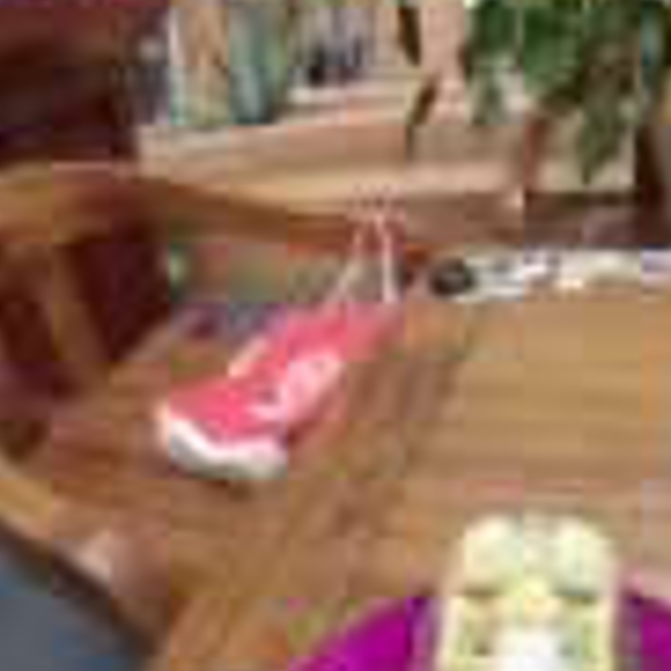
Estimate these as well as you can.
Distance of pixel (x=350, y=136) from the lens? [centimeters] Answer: 224.1 centimeters.
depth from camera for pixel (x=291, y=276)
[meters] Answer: 2.077 meters.
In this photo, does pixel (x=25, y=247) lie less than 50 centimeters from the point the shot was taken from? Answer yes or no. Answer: No.
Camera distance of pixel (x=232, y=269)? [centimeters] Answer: 217.3 centimeters.
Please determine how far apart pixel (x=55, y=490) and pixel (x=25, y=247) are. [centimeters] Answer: 35.7 centimeters.
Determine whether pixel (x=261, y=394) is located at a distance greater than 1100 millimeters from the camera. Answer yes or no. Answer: No.
